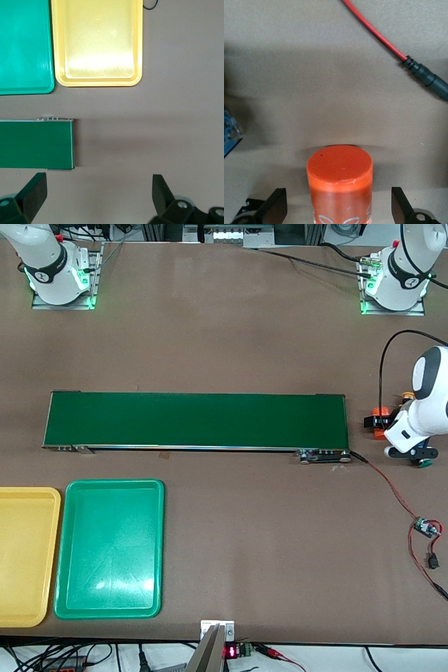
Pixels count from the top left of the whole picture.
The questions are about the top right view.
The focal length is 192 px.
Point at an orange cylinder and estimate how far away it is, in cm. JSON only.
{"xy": [339, 190], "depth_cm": 11.8}
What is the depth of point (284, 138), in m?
0.149
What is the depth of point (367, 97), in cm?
14.1
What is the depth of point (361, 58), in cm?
12.9
